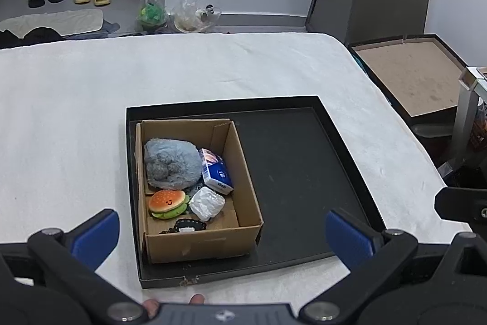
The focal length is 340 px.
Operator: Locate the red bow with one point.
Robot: I can't spot any red bow.
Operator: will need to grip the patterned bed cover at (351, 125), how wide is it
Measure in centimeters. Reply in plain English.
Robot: I don't see any patterned bed cover in this image.
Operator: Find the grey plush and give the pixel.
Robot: (172, 160)
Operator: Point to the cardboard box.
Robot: (248, 188)
